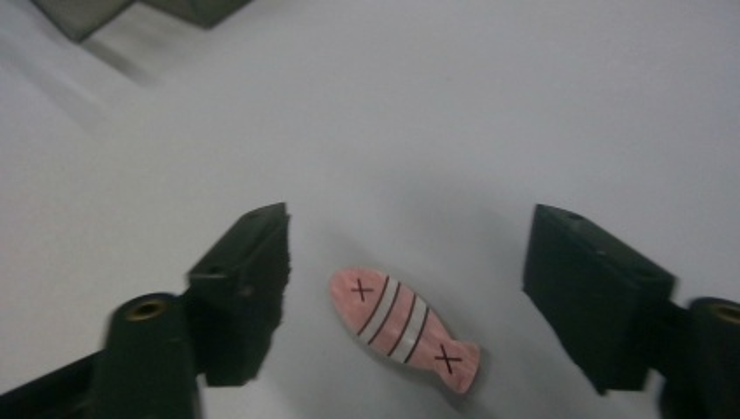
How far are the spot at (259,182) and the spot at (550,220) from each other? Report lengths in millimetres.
Around 129 millimetres, point to point.

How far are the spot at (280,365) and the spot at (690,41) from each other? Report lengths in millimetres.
Around 242 millimetres, point to point.

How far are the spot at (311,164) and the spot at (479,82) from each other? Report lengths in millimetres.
Around 94 millimetres, point to point.

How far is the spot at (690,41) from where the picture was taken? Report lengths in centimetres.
I'd say 18.8 centimetres.

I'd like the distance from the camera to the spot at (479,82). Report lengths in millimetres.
Maybe 192 millimetres.

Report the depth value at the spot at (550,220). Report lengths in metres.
Roughly 0.086 metres from the viewpoint.

